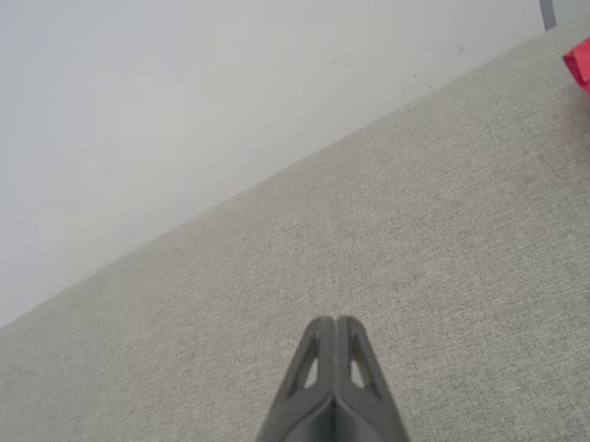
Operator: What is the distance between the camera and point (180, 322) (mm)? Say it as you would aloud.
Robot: three hundred sixteen millimetres
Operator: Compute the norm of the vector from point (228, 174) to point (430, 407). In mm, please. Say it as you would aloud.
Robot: five hundred forty-two millimetres
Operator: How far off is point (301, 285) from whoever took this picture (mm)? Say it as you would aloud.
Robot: two hundred seventy millimetres
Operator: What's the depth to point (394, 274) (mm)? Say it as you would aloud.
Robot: two hundred thirty-five millimetres
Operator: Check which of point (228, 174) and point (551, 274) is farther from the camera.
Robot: point (228, 174)
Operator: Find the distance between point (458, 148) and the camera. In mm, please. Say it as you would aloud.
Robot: two hundred ninety-one millimetres
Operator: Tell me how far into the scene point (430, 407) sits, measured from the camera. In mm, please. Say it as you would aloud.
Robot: one hundred seventy-four millimetres
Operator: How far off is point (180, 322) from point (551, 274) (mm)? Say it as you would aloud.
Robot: two hundred thirty-four millimetres
